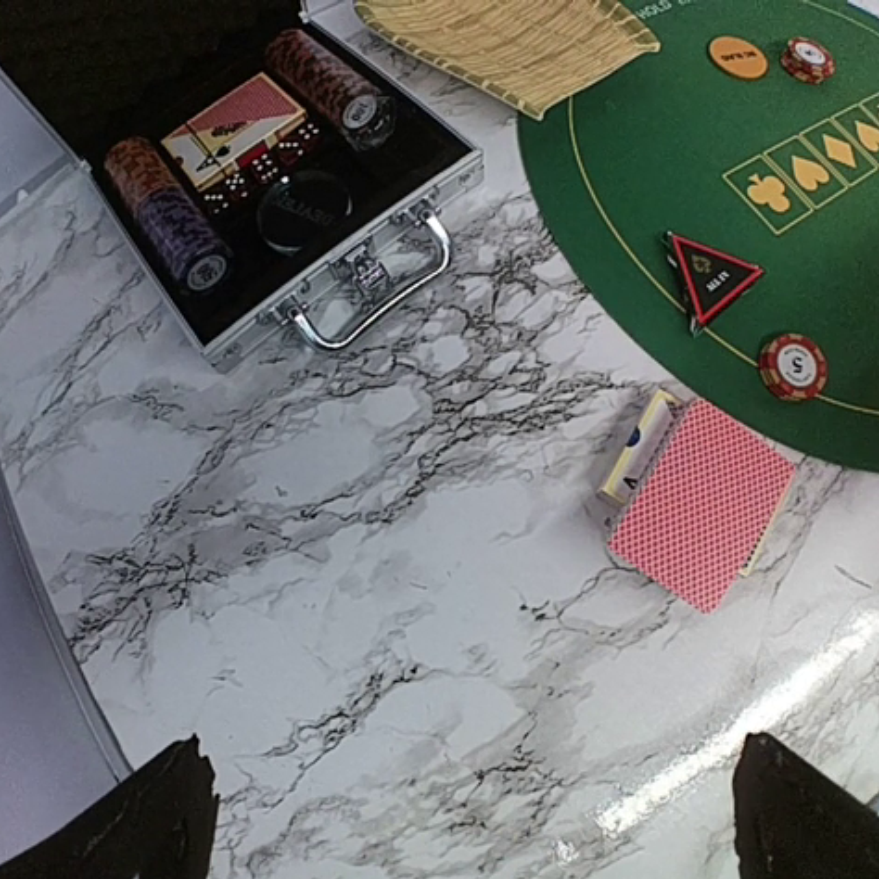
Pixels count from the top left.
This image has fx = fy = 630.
If this photo were printed on thin paper and viewed from the back against a light, which side would the case seen at 110,73 be on, right or left?
right
Could the gripper sweep through the whole right half of the photo and hit the part of the case seen at 110,73?
no
